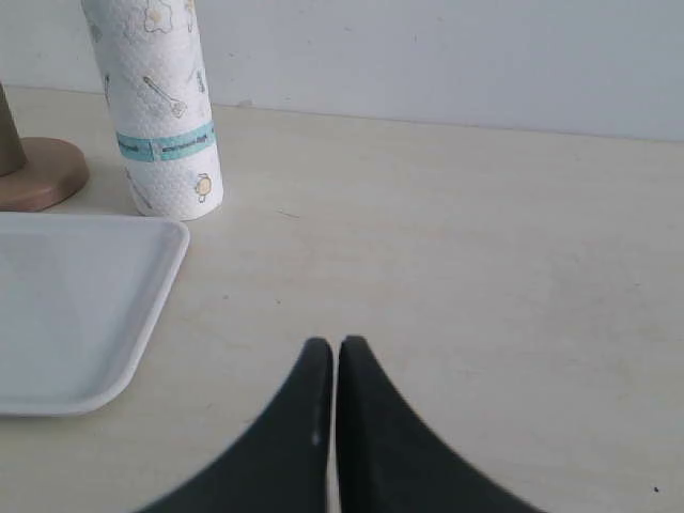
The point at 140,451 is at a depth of 29 centimeters.
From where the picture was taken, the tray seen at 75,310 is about 37 centimeters away.
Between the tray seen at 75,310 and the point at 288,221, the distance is 18 centimeters.
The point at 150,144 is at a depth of 42 centimeters.
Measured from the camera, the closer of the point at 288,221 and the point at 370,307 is the point at 370,307.
